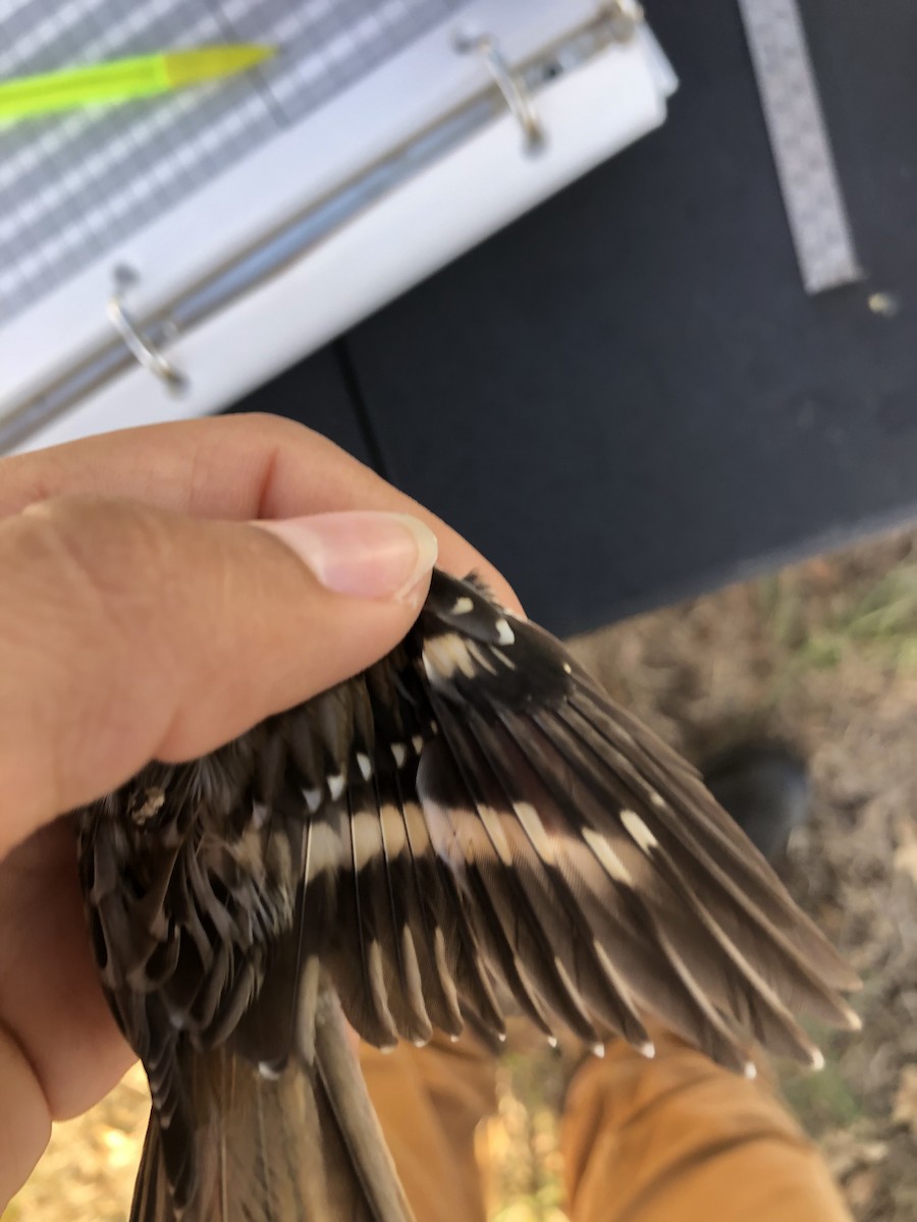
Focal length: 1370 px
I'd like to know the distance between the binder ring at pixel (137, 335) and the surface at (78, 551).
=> 100 mm
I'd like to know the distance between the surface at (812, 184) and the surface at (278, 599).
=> 182 mm
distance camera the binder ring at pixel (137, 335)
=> 270 mm
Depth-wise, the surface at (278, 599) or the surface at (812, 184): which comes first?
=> The surface at (278, 599)
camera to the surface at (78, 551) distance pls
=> 182 mm
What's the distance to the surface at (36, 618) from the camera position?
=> 177 mm
